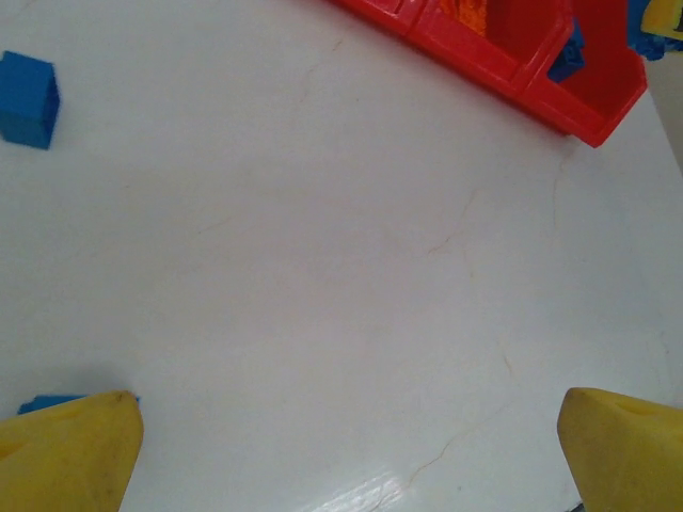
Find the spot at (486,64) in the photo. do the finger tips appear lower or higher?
lower
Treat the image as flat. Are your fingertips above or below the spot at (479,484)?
above
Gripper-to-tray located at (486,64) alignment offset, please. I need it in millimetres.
120 mm to the right, 65 mm up
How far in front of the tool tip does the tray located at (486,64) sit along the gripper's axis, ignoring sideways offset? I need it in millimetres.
around 325 mm
